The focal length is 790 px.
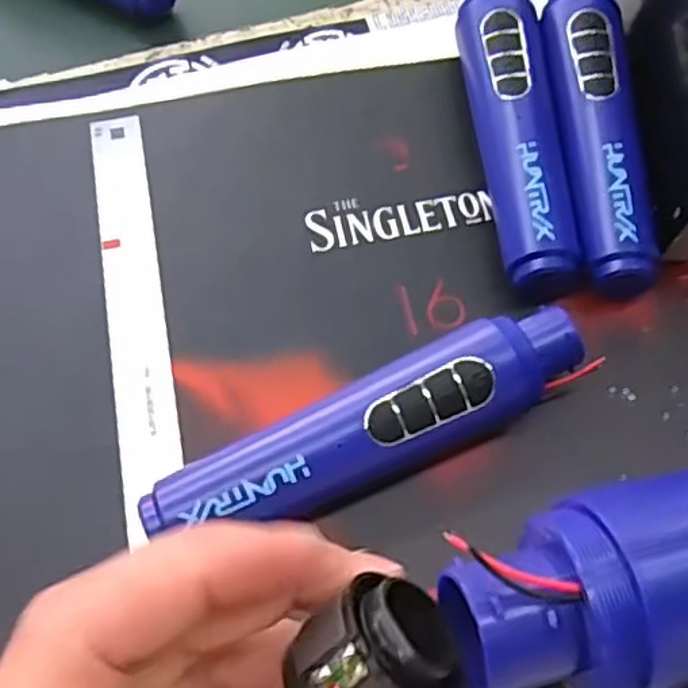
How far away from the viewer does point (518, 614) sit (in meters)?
0.15

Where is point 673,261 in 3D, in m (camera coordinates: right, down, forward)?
(0.148, -0.037, 0.350)

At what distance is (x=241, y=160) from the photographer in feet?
1.24

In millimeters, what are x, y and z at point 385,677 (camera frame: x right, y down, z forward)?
(8, 60, 145)

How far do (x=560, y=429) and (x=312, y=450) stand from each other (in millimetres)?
106

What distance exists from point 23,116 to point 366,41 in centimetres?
17.6

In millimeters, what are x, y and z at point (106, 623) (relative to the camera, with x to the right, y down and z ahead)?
(-39, 46, 134)

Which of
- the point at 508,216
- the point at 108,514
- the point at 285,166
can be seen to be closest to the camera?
the point at 108,514

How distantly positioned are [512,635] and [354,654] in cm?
2.9

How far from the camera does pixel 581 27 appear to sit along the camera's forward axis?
0.36 meters

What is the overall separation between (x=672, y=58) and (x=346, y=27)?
0.17m

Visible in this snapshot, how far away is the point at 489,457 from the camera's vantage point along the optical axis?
1.054 ft

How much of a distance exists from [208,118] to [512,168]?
0.15 meters

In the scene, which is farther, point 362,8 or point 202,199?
point 362,8

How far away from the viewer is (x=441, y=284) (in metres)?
0.35

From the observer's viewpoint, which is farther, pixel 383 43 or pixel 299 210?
pixel 383 43

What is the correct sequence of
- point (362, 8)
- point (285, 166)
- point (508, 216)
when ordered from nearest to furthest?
1. point (508, 216)
2. point (285, 166)
3. point (362, 8)

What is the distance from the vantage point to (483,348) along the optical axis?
0.29m

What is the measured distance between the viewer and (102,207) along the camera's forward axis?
366mm

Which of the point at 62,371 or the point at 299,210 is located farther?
the point at 299,210

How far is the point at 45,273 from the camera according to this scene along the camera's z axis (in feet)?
1.16

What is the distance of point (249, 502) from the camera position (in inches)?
10.93

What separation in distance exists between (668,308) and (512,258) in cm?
7.2
